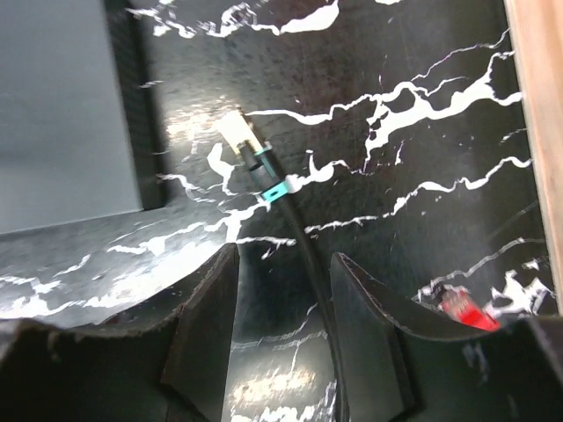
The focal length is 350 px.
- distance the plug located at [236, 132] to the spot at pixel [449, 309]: 13 cm
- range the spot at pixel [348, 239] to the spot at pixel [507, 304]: 8 cm
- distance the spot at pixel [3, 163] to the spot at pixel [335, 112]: 14 cm
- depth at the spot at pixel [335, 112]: 16 cm
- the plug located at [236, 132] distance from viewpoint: 16 cm
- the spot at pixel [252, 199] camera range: 16 cm
